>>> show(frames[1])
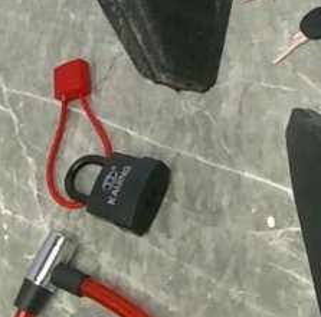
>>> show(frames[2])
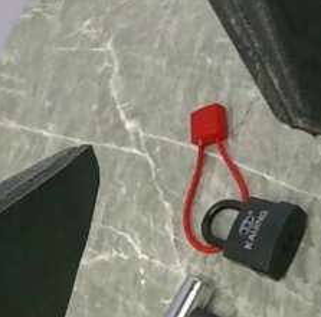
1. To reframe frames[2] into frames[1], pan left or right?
right
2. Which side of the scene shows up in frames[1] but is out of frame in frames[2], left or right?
right
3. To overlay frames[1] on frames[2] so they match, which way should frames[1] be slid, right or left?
right
